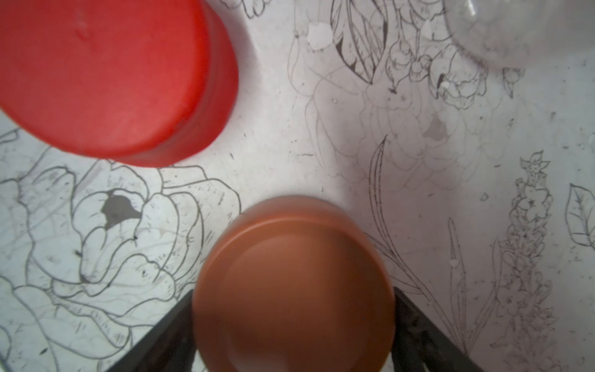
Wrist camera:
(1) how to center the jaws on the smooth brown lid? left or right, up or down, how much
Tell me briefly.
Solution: 0.0 inches right and 0.6 inches up.
